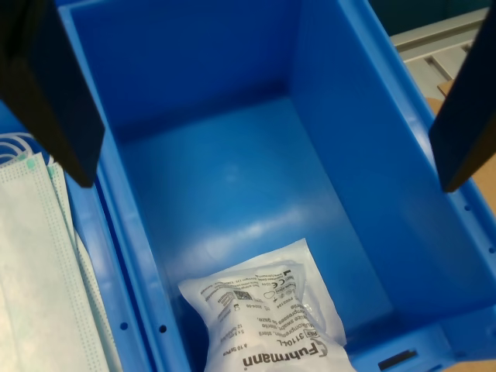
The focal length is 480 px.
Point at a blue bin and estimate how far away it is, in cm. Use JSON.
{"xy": [267, 123], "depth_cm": 35.8}
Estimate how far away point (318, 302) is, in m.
0.295
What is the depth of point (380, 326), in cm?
29.6
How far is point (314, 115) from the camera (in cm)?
33.4
